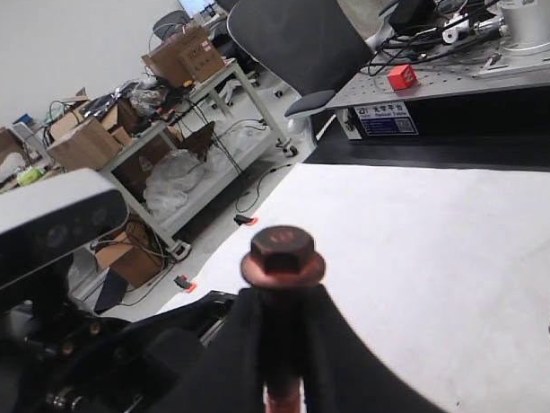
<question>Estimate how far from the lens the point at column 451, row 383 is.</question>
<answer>0.39 metres, roughly.</answer>
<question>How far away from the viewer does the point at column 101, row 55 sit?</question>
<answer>About 3.08 metres.</answer>
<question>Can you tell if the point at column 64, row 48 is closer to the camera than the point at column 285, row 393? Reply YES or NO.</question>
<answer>NO.</answer>
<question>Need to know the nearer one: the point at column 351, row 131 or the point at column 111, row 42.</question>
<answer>That's the point at column 351, row 131.</answer>
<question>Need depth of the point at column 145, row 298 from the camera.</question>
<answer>It's about 2.30 metres away.</answer>
